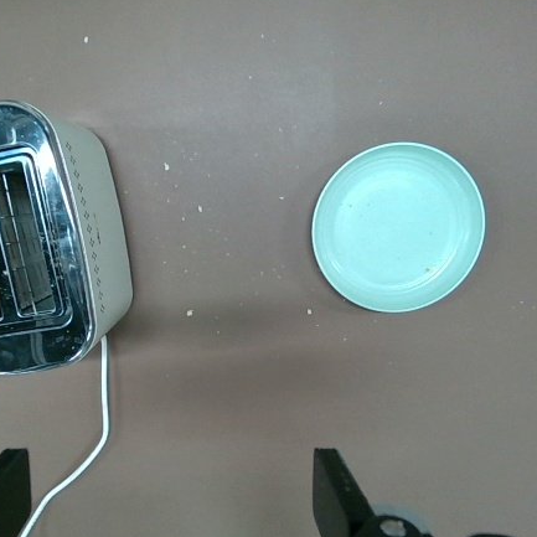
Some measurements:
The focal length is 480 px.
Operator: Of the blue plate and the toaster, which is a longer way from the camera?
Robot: blue plate
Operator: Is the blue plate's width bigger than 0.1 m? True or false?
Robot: true
